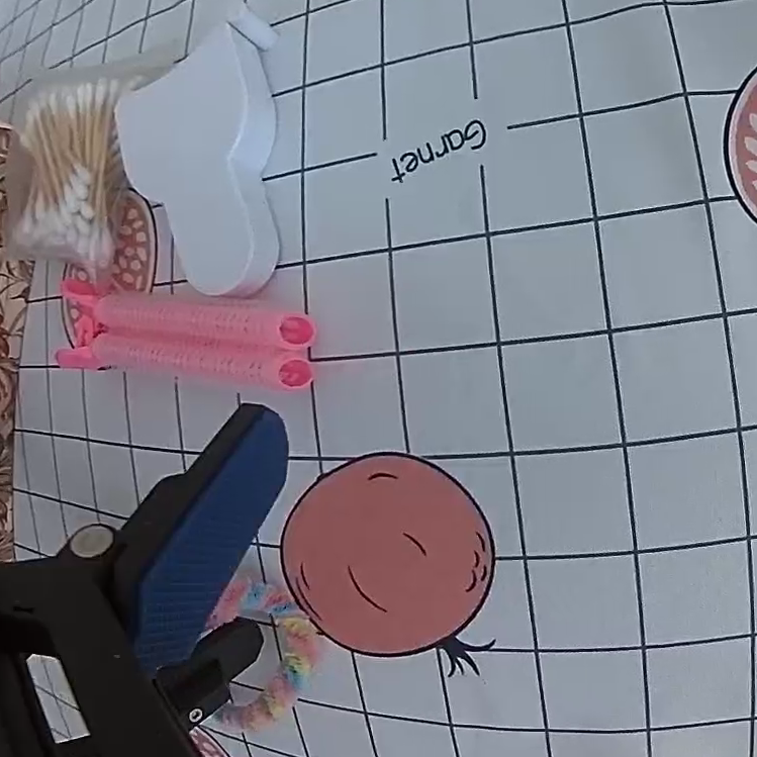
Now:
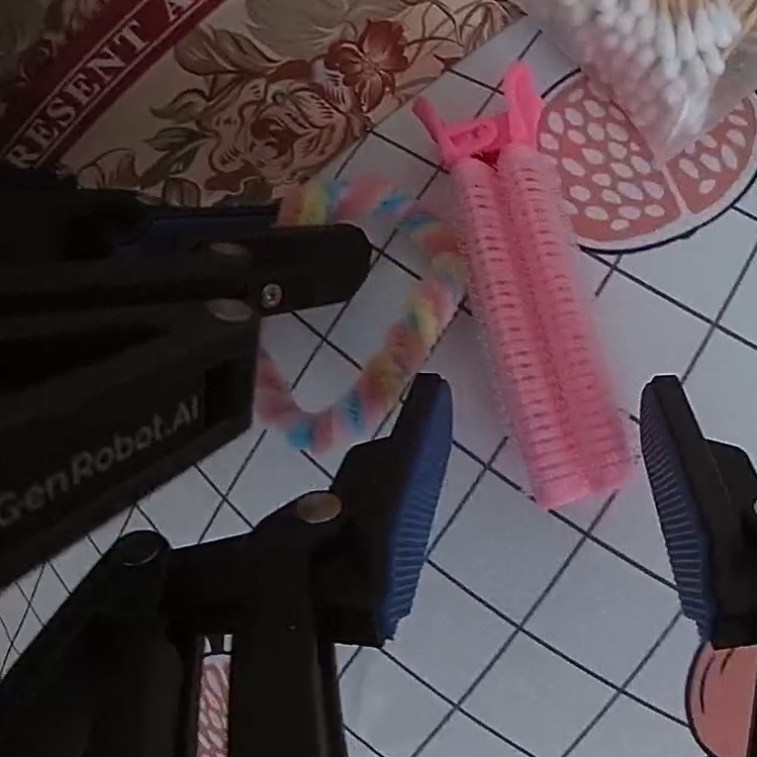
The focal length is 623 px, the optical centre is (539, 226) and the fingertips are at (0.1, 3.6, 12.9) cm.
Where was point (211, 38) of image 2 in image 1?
out of view
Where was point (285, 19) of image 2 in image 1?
out of view
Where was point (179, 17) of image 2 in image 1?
out of view
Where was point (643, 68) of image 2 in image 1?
[60, 246]
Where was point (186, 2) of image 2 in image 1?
out of view
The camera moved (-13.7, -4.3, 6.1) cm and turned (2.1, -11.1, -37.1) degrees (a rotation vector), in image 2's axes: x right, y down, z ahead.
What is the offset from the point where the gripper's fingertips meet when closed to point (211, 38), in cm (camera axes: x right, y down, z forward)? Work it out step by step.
Match in image 1: out of view, so can't triangulate
Estimated depth ≈ 12.4 cm
Right of the camera ≈ -7.5 cm
Down from the camera ≈ -4.3 cm
From the fingertips = (right, down, depth) - fingertips = (-7.5, -4.3, 12.4) - (0.1, 3.6, 12.9) = (-7.6, -7.9, -0.5) cm
Between the fingers? no
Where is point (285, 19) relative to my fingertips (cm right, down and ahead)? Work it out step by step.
Match in image 1: out of view, so can't triangulate
Estimated depth ≈ 13.4 cm
Right of the camera ≈ -6.1 cm
Down from the camera ≈ -4.9 cm
From the fingertips = (right, down, depth) - fingertips = (-6.1, -4.9, 13.4) - (0.1, 3.6, 12.9) = (-6.2, -8.5, 0.5) cm
Between the fingers? no
